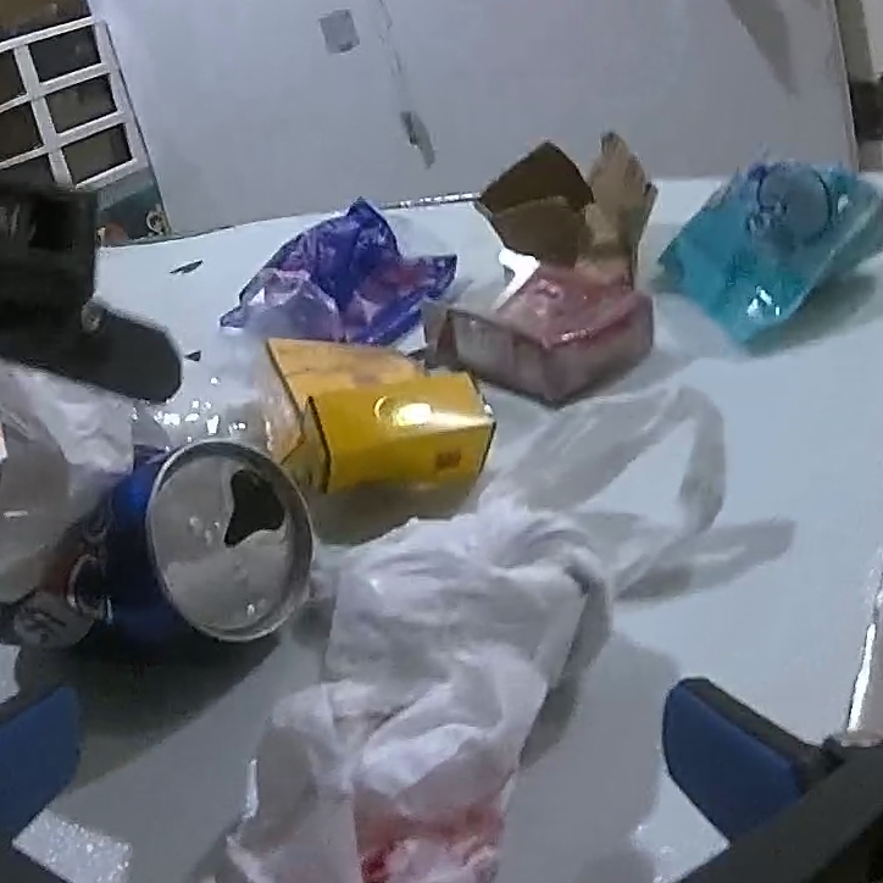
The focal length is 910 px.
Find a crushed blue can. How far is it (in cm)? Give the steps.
Position in the image: (200, 543)
Endpoints: (141, 454), (154, 648)
Span in the image = √((154 − 141)² + (648 − 454)²) = 194 px
Physical span ≈ 5.0 cm
Depth = focal length × physical span / span in the image = 910 × 5.0 / 194 = 23.5 cm
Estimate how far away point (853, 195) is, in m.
0.318
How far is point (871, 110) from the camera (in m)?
0.884
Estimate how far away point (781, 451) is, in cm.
25.6
